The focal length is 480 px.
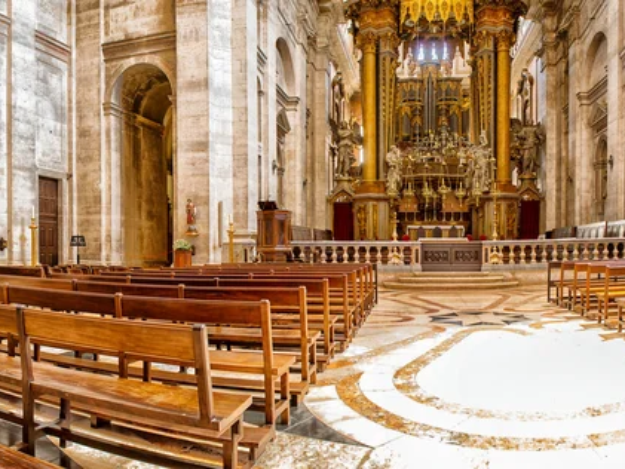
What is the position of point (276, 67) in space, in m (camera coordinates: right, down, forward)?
(-1.30, -6.13, 17.74)

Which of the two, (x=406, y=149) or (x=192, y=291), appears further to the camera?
(x=406, y=149)

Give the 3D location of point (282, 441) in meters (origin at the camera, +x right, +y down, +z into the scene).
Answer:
(-0.16, 1.11, 2.60)

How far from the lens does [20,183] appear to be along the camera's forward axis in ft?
42.5

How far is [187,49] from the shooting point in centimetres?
1358

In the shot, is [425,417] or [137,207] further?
[137,207]

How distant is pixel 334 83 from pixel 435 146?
21.8 ft

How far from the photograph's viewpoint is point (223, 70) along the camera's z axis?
1363 centimetres

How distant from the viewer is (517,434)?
104 inches

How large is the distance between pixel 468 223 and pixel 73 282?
63.5 feet

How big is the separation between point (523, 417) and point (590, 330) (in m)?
3.23

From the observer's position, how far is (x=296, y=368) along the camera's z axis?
3.99 m

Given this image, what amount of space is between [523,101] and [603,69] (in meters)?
8.86

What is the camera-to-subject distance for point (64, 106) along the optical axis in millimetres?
15088

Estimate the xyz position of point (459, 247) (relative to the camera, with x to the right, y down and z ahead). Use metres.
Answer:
(3.74, 0.32, 12.22)

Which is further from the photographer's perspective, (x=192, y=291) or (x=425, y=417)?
(x=192, y=291)

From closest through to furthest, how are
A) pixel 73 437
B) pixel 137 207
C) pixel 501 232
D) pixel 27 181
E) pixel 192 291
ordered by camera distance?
pixel 73 437, pixel 192 291, pixel 27 181, pixel 137 207, pixel 501 232

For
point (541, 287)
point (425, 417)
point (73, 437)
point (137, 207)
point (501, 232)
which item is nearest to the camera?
point (73, 437)

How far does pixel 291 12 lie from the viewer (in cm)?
1843

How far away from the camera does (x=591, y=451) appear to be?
241cm

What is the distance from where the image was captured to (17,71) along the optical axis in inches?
511

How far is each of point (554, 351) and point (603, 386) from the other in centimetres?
111

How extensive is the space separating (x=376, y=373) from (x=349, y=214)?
18.2m
